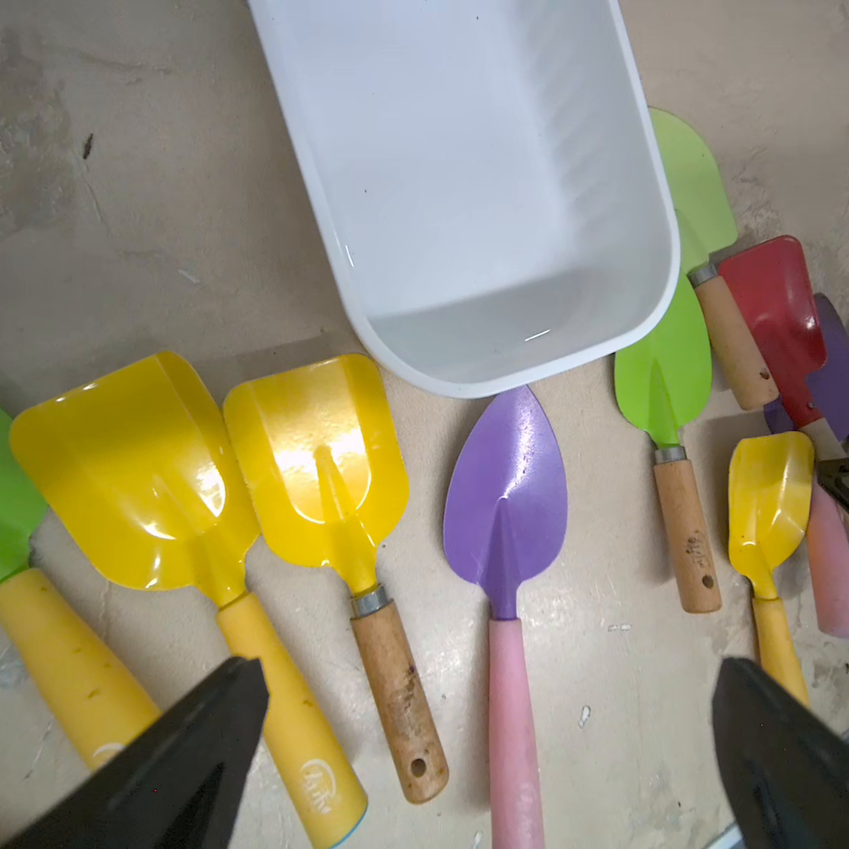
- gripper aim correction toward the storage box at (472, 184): left 10 millimeters, up 75 millimeters
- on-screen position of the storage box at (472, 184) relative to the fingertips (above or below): above
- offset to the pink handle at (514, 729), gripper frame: right 12 millimeters, down 149 millimeters, forward 81 millimeters
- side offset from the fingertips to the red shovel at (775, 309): right 194 millimeters
